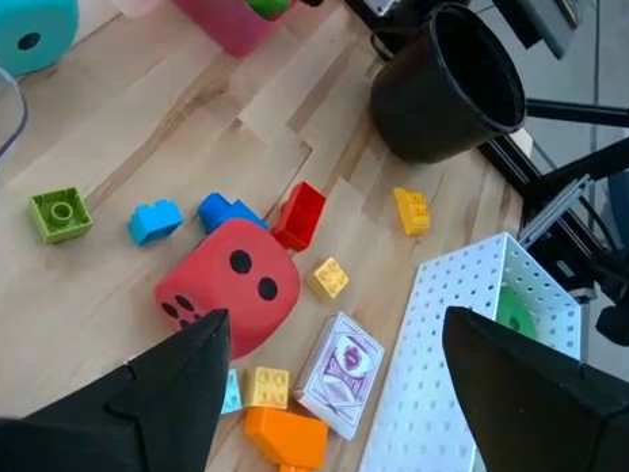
Operator: Distance between end-effector fingertips and the red die at (237,276) (m)? No need to be exact.
Robot: around 0.21m
Operator: Distance between end-effector fingertips and the red block at (292,231) (m)? No need to be exact.
Robot: around 0.32m
